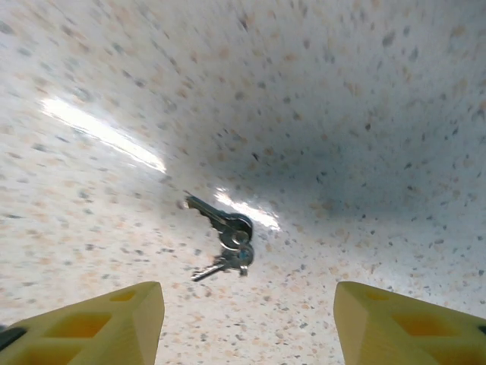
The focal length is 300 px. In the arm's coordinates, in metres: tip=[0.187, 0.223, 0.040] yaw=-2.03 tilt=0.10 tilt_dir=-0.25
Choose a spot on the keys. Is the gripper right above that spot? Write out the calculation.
Keys: pixel (224, 239)
Spot straight below the gripper: (249, 241)
Gap right in the image: about -0.011 m
Gap up in the image: about 0.001 m
Image right, in the arm's axes = (cos(yaw), sin(yaw)) = (cos(-2.03), sin(-2.03)) = (-0.443, -0.896)
Image up, in the arm's axes = (-sin(yaw), cos(yaw)) = (0.896, -0.443)
Move = gap right * image right + gap up * image up = -0.011 * (-0.443, -0.896) + 0.001 * (0.896, -0.443) = (0.006, 0.009) m
Goal = tip + move = (0.187, 0.223) + (0.006, 0.009) = (0.193, 0.232) m
Length of the move = sqrt(0.006^2 + 0.009^2) = 0.011 m
Lined up (within 0.02 m)? 0.011 < 0.02, so yes
